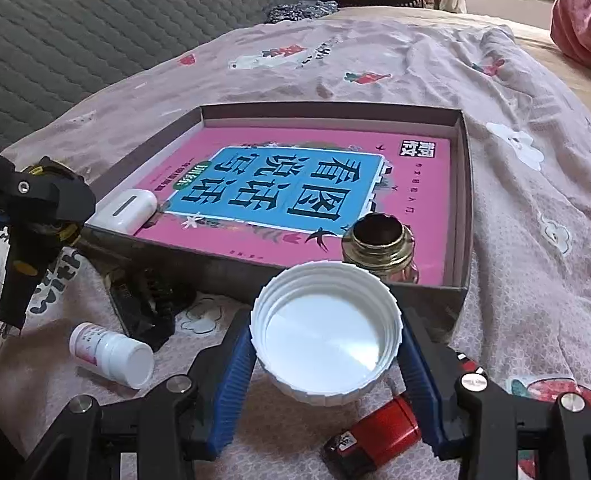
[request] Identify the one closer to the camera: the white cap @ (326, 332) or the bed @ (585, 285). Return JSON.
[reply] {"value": "white cap"}
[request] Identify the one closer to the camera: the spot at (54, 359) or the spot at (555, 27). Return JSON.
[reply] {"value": "spot at (54, 359)"}
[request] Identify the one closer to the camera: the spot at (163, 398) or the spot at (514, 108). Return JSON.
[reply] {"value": "spot at (163, 398)"}
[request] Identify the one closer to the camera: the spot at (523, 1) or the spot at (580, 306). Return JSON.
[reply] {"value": "spot at (580, 306)"}
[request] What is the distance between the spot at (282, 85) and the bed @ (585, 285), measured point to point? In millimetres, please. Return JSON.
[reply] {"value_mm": 466}
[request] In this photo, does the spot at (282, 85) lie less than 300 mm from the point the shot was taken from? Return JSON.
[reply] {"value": false}
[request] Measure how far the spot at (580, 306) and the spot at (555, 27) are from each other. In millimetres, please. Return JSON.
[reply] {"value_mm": 1014}
